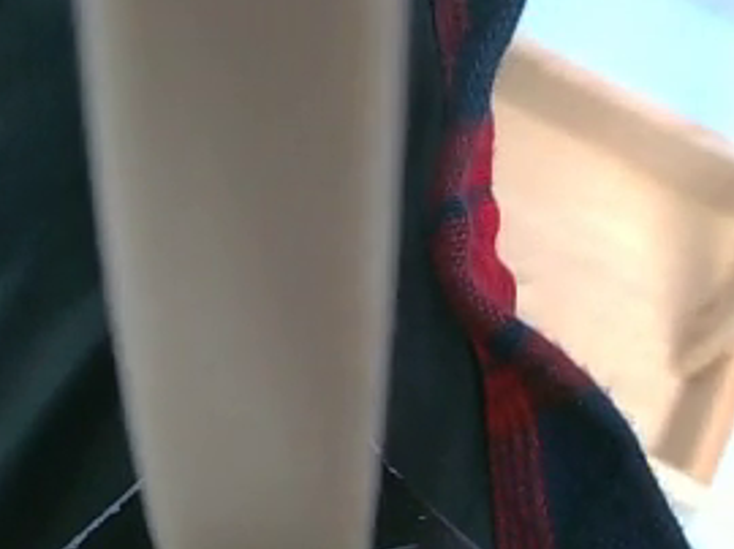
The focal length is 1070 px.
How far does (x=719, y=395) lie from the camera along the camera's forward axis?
593mm

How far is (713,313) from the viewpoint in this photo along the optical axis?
0.630 m

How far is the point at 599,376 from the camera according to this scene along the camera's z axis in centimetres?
63.9

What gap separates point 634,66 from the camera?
29.95 inches

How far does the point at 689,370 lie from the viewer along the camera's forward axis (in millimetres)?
644

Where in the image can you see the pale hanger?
(224, 93)

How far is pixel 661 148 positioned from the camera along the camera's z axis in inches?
27.25

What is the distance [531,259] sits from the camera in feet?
2.191
